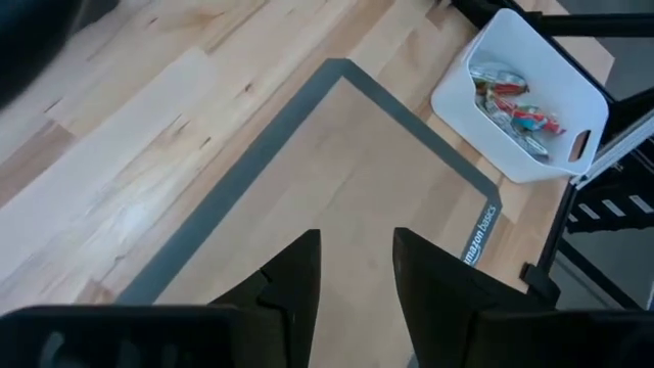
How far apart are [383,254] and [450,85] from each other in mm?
216

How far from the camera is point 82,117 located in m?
0.305

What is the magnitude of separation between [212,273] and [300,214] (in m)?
0.104

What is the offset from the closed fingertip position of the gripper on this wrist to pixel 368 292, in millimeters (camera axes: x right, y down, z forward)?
(31, 93, 243)

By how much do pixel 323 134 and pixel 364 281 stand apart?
0.554 ft

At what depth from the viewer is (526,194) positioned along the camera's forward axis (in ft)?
1.495

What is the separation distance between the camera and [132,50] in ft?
1.091

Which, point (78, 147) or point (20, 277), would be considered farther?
point (78, 147)

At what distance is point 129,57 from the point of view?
0.330 meters

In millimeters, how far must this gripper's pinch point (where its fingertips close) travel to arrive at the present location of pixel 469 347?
53

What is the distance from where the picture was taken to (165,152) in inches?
12.63

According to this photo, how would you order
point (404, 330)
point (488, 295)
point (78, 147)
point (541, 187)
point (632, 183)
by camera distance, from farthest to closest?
point (632, 183) > point (541, 187) > point (404, 330) > point (78, 147) > point (488, 295)

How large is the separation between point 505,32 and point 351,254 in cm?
34.7

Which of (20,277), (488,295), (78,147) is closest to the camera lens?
(488,295)

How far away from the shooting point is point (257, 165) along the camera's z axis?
0.346m

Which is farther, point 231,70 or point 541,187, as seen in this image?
point 541,187

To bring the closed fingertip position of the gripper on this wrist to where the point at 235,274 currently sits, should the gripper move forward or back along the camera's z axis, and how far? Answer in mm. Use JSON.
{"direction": "forward", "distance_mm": 206}

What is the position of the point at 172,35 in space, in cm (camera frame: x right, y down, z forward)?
(-16.7, -16.2, 34.9)

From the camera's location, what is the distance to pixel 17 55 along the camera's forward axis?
299 mm

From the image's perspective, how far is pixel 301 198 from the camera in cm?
35.3

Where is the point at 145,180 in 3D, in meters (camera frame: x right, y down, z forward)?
(-0.173, -0.007, 0.310)

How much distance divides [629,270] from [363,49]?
7.009ft

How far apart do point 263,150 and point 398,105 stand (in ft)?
0.601

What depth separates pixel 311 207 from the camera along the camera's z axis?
35.4 cm

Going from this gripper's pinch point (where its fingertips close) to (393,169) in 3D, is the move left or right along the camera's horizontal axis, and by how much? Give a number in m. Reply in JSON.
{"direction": "right", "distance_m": 0.067}

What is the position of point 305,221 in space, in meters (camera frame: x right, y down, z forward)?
(-0.026, 0.035, 0.349)

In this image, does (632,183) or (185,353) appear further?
(632,183)
